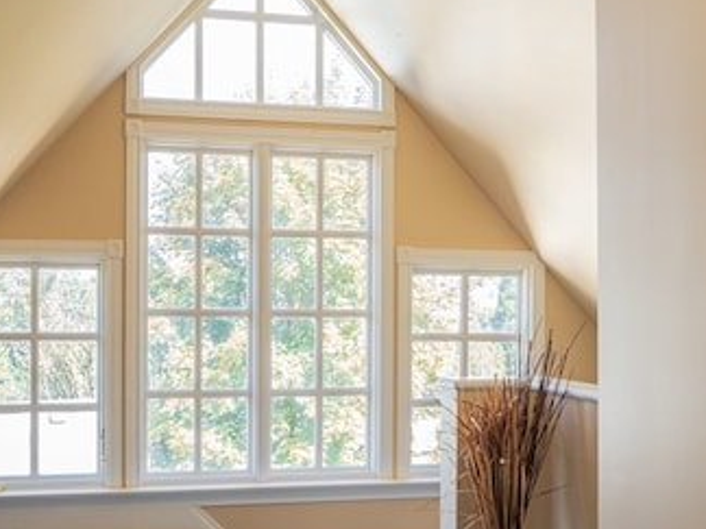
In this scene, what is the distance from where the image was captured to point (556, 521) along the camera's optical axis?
3.20 meters

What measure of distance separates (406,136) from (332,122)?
1.39 feet

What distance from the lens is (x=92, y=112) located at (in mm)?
4307

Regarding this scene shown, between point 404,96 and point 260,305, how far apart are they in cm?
140

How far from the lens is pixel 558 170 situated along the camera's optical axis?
4.03m

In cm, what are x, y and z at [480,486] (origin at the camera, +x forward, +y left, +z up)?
(314, -47, -82)

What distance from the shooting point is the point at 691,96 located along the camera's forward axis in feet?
6.83

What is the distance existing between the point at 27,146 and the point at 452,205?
2.29 m

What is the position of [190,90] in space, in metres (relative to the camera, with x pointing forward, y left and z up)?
(4.50, 0.86, 0.92)

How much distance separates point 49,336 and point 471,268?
2.32 metres

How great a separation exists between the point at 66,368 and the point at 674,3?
3307 millimetres

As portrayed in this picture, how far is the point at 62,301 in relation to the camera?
4302 mm

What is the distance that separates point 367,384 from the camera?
185 inches

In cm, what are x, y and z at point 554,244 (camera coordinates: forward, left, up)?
(465, -107, 10)

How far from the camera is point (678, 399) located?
6.92 feet

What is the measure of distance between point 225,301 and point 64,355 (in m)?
0.89

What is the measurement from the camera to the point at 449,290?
15.9ft

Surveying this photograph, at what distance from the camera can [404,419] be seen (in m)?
4.69
